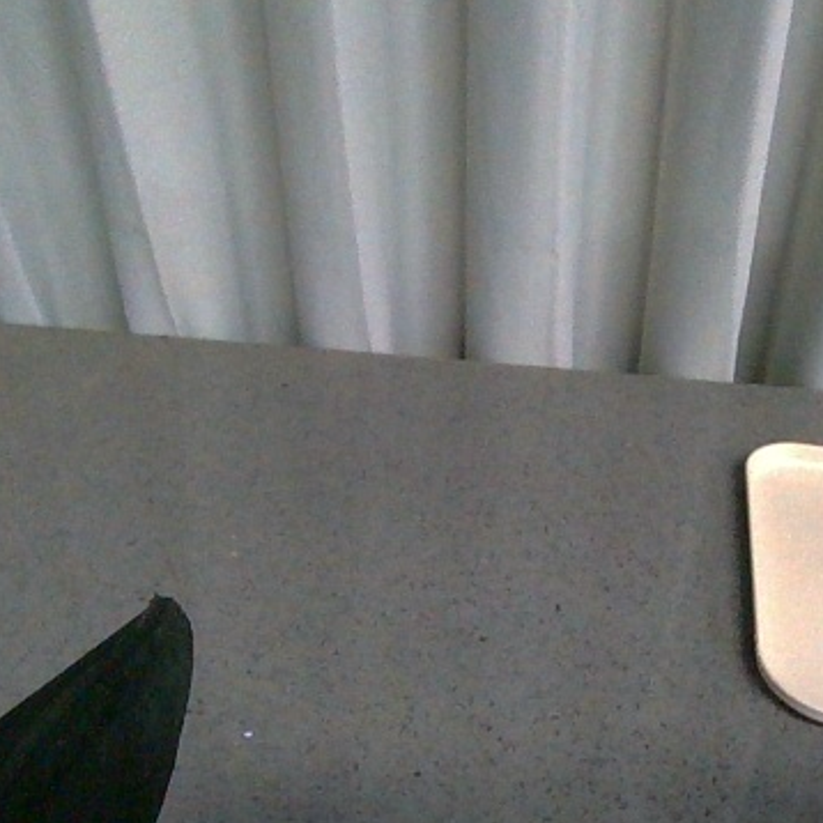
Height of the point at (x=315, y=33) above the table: 234mm
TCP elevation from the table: 236mm
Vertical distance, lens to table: 305mm
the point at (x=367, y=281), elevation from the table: 66mm
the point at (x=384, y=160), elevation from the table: 150mm
